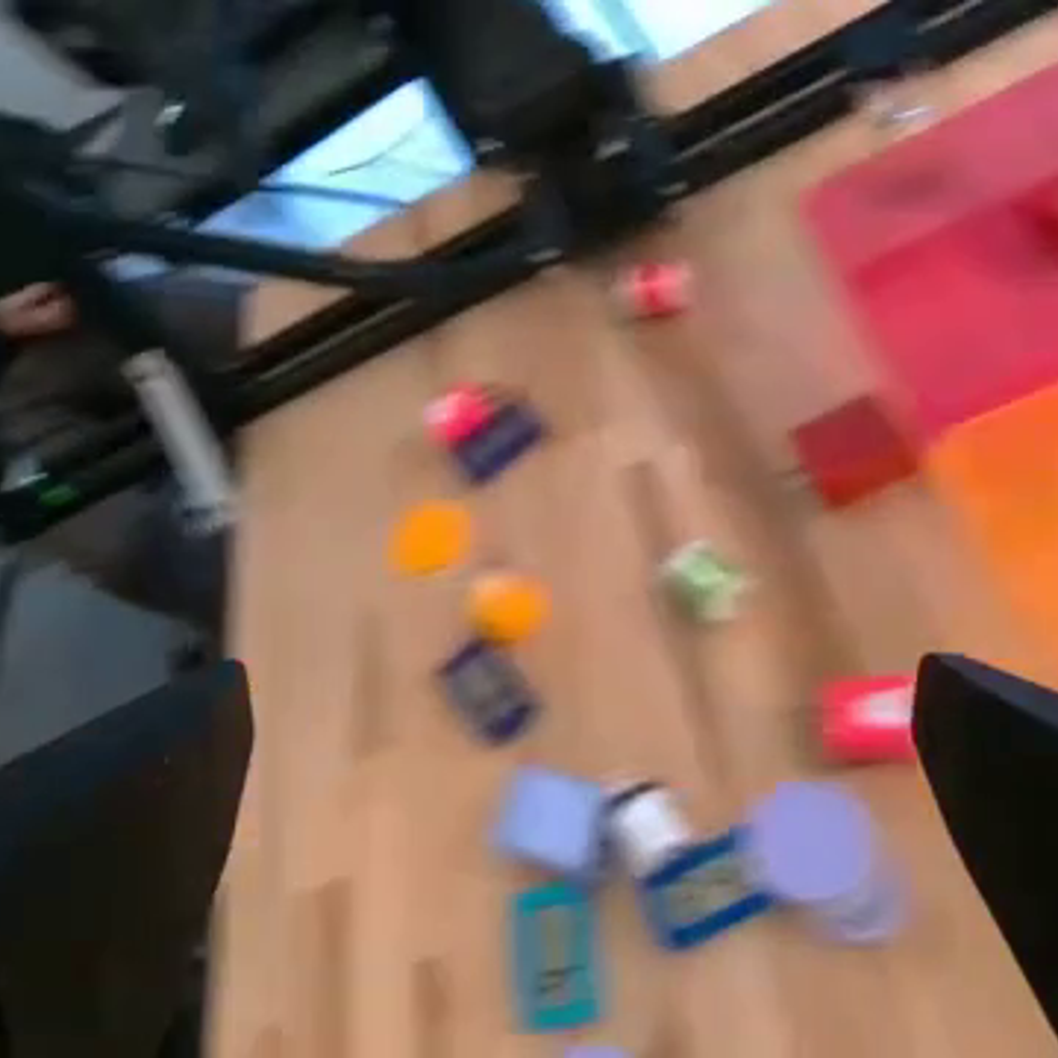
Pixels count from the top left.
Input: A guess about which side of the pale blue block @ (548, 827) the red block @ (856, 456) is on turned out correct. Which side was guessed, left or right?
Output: Right
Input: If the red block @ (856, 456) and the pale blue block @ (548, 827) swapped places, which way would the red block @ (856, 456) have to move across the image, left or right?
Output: Left
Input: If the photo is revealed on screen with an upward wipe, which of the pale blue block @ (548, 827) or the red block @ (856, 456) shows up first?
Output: The pale blue block
